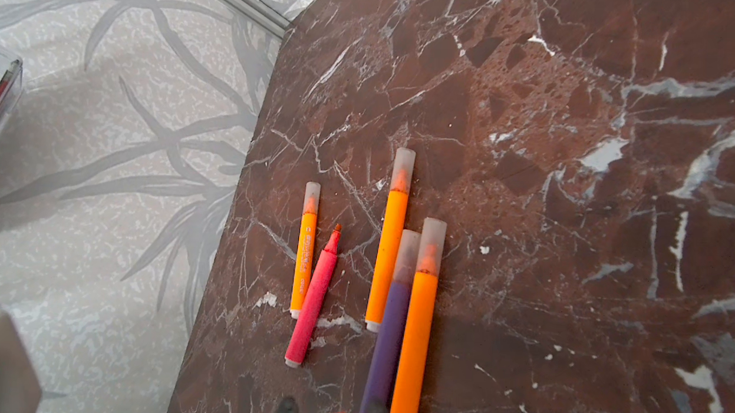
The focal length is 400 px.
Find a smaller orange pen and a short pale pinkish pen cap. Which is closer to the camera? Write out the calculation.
Smaller orange pen: pixel (302, 267), depth ≈ 38.5 cm
Short pale pinkish pen cap: pixel (432, 240), depth ≈ 26.5 cm
Comparison: 26.5 < 38.5
Answer: short pale pinkish pen cap
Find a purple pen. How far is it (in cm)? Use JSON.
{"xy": [389, 341], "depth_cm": 26.5}
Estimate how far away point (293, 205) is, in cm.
47.2
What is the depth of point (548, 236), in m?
0.212
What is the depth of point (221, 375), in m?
0.471
